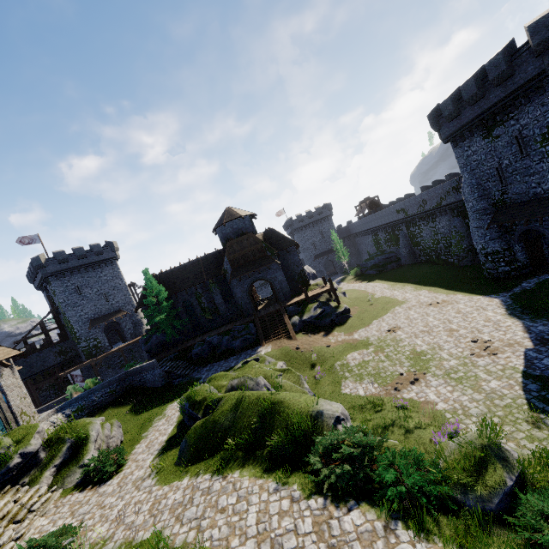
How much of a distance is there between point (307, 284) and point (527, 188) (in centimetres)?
2246

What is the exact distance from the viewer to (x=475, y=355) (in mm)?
15492

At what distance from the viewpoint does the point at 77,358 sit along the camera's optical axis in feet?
142

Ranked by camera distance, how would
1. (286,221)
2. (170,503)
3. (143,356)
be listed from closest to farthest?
1. (170,503)
2. (143,356)
3. (286,221)

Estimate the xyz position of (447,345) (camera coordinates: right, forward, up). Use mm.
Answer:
(11098, 17625, -4544)

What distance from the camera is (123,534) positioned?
8836 mm

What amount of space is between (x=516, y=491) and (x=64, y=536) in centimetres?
1262

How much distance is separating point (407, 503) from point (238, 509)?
185 inches

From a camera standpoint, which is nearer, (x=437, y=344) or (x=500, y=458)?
(x=500, y=458)

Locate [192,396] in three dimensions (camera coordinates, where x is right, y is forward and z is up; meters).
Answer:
(-4.50, 15.09, -6.72)

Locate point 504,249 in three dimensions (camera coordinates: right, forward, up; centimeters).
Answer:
(2096, 2498, 230)

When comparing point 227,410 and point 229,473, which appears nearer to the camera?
point 229,473

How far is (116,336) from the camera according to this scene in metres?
52.3

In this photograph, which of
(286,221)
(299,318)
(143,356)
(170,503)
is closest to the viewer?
(170,503)

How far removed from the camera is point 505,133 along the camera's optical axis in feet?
69.9

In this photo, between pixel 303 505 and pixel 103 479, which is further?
pixel 103 479

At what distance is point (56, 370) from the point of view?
125 feet

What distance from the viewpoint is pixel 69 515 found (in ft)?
36.3

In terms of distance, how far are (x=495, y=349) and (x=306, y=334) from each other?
14.4 meters

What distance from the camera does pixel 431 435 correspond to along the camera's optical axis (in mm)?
11133

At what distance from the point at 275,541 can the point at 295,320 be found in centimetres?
2094

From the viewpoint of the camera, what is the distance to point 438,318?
857 inches

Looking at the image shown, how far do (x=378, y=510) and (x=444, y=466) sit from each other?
2.41 metres
